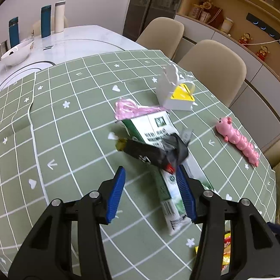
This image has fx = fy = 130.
The spot at pixel x=185, y=125 lies at roughly 23.1 cm from the camera.
From the viewpoint of this photo, the pink wrapper located at x=128, y=108 is 22.3 cm away.
The range from the camera to the pink caterpillar toy located at x=238, y=140 is 21.7 cm.
